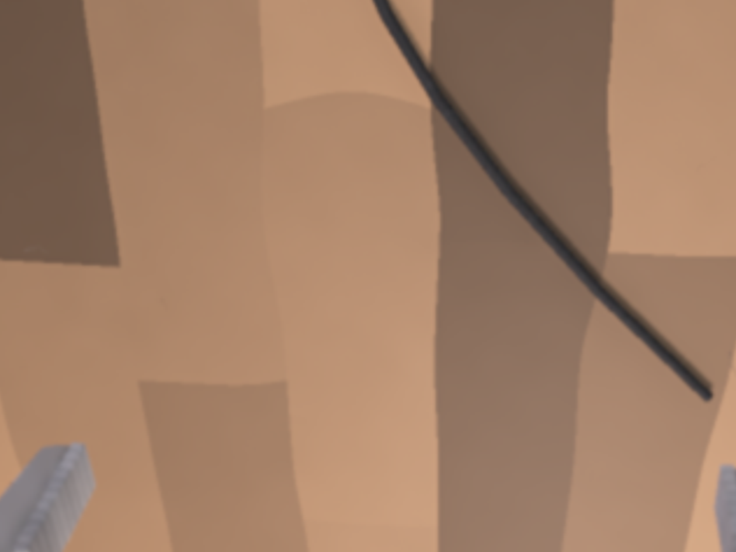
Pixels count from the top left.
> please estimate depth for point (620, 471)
Around 36.3 centimetres
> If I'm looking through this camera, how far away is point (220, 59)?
Around 30.1 centimetres
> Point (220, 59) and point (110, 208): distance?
Around 6.0 centimetres
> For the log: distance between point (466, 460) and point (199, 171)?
Around 13.1 centimetres
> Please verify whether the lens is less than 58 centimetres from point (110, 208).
Yes
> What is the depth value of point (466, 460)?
Around 36.8 centimetres
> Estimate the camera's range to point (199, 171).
Around 32.1 centimetres
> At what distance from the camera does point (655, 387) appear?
Around 34.2 centimetres
